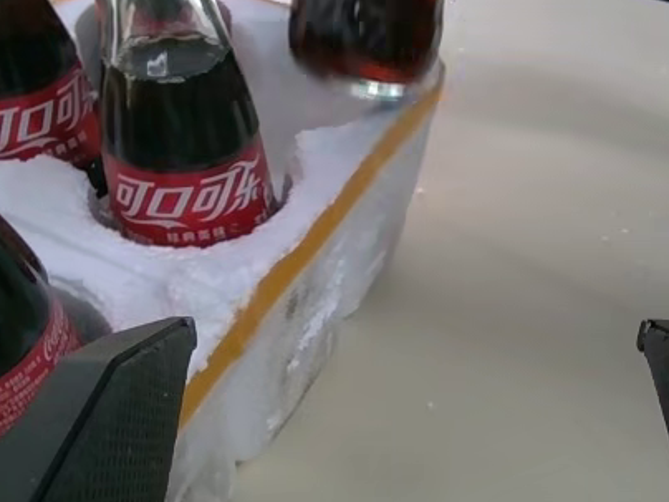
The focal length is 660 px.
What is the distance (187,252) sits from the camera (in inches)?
7.78

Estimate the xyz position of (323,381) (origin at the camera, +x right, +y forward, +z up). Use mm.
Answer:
(-4, 274, -56)

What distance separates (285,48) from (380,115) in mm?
72

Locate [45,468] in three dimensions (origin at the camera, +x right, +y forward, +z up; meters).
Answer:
(-0.027, 0.061, -0.020)

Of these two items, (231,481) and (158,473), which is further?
(231,481)

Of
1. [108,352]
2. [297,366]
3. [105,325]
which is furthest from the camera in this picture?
[297,366]

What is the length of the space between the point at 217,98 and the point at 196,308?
0.207ft

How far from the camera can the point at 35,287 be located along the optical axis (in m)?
0.158

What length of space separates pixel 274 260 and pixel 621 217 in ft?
0.824

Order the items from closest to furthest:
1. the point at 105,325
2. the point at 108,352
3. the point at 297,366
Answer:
the point at 108,352 < the point at 105,325 < the point at 297,366

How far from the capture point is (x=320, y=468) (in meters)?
0.245

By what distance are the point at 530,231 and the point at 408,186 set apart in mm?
87

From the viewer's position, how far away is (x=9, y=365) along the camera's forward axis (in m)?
0.150

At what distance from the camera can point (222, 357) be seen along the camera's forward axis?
164 mm

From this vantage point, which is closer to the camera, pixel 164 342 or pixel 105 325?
pixel 164 342

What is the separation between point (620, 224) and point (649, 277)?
42 mm

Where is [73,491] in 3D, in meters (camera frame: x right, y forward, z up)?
(-0.025, 0.062, -0.023)

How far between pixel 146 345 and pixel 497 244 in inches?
10.90

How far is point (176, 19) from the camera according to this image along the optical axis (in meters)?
0.184

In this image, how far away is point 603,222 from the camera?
1.173 feet

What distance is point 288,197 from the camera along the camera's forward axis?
0.712ft

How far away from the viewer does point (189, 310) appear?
0.583 feet

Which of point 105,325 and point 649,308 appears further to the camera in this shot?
point 649,308
